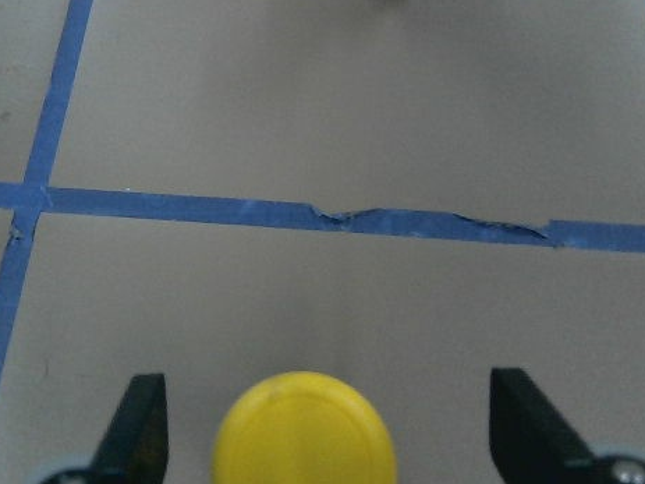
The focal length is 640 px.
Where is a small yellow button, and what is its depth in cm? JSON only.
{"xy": [300, 435], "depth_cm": 16.9}
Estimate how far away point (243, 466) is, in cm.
16.9
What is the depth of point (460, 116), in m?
0.243
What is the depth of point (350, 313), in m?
0.217
